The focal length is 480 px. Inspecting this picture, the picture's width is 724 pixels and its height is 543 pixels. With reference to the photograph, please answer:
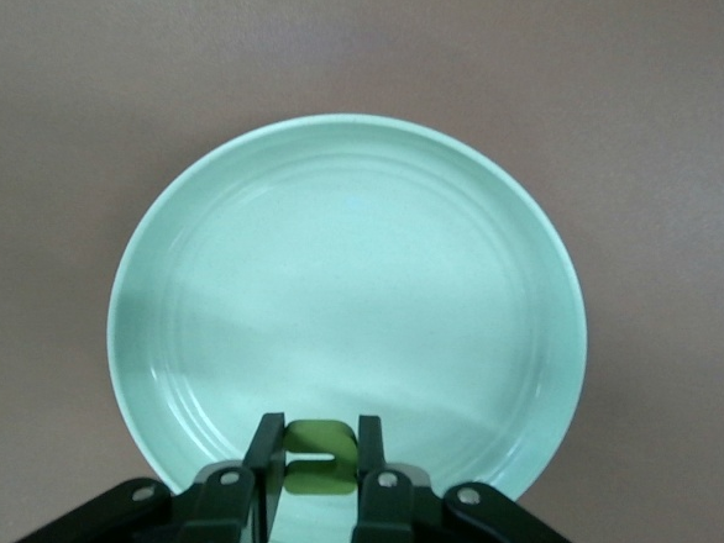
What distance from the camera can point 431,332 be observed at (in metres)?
0.215

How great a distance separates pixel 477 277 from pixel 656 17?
126 millimetres

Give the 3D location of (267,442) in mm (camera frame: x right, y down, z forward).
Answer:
(-28, 50, 139)

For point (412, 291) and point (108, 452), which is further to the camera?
point (108, 452)

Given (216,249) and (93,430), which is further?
(93,430)

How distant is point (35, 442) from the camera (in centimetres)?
23.8

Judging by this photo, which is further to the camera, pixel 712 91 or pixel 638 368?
pixel 638 368

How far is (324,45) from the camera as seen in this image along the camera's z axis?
0.195m

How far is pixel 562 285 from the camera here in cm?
19.2

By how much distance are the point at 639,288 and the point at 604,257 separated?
0.073ft

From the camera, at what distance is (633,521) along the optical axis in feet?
0.792

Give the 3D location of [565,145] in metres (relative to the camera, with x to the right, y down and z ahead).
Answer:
(0.086, -0.054, 0.203)

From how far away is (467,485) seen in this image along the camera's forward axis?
0.112 metres

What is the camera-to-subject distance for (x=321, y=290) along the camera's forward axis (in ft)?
0.696

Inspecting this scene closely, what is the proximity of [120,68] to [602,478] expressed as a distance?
29.3 cm

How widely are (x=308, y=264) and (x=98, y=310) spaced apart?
104 mm

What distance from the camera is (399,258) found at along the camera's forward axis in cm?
20.8

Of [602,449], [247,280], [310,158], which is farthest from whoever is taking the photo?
[602,449]

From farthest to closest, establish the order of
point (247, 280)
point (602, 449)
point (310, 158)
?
point (602, 449) > point (247, 280) > point (310, 158)

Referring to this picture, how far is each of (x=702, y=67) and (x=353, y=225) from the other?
156 millimetres

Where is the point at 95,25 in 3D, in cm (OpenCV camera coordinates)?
(-11.1, -10.2, 19.5)

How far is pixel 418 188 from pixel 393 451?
12.4 cm

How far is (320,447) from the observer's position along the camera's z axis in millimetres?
144
